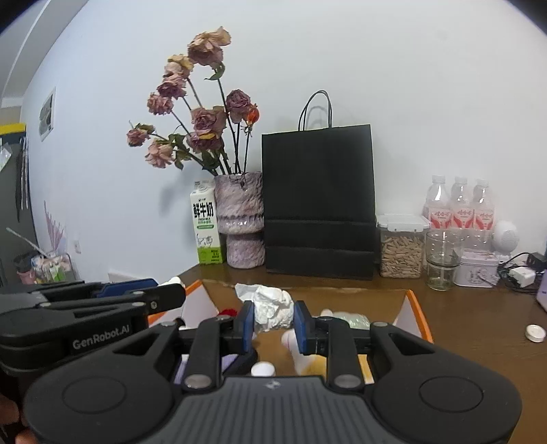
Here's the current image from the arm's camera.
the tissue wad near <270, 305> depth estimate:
15cm.
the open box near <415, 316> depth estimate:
26cm.
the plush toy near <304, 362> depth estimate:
22cm.
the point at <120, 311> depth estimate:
10cm.
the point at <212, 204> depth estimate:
67cm.
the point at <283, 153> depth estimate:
54cm.
